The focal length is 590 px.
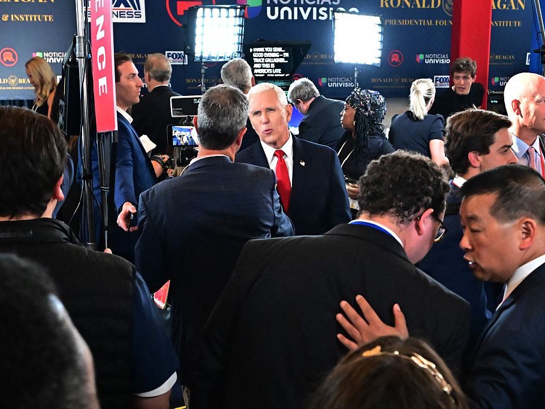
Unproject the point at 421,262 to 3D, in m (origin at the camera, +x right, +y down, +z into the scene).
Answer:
(0.49, 0.19, 1.96)

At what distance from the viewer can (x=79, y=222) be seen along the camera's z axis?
3078 mm

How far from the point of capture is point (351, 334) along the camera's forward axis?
1.35 m

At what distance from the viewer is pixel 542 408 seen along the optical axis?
1.29m

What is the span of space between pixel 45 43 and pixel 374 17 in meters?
5.05

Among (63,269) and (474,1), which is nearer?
(63,269)

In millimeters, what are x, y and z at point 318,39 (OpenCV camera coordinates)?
(764, -2771, 9976)

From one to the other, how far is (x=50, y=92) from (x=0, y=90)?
5.24 metres

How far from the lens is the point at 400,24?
10244 mm

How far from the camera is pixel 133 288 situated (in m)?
1.27

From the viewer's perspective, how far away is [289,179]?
2.92 meters

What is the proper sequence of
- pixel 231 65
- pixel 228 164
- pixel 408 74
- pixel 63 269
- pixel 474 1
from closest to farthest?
pixel 63 269 → pixel 228 164 → pixel 231 65 → pixel 474 1 → pixel 408 74

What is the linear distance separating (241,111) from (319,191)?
2.53 feet

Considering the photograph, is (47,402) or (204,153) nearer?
(47,402)

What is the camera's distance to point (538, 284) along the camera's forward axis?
138 cm

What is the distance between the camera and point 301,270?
1.42 metres

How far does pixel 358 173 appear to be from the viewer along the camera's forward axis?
4.01m

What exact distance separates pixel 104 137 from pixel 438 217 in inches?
65.0

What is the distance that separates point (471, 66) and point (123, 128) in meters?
4.52

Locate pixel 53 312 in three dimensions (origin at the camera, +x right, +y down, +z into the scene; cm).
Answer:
(-20, 10, 54)

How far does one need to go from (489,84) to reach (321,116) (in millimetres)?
6975

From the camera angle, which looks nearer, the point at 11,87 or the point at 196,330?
the point at 196,330

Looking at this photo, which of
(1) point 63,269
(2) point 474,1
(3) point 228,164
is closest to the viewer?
(1) point 63,269
